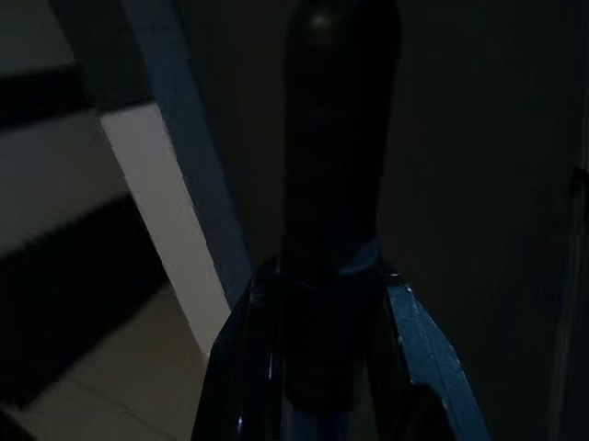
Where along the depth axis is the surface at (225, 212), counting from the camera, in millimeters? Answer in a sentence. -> I'd estimate 558 mm.
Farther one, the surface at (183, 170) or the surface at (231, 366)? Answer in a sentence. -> That's the surface at (183, 170).
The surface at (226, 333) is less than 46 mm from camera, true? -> No.
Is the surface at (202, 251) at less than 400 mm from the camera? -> No.
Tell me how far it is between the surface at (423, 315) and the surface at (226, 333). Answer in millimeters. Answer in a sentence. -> I'd say 39 mm.
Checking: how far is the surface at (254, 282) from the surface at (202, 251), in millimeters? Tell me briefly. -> Estimated: 487 mm.
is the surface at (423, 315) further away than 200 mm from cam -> No.
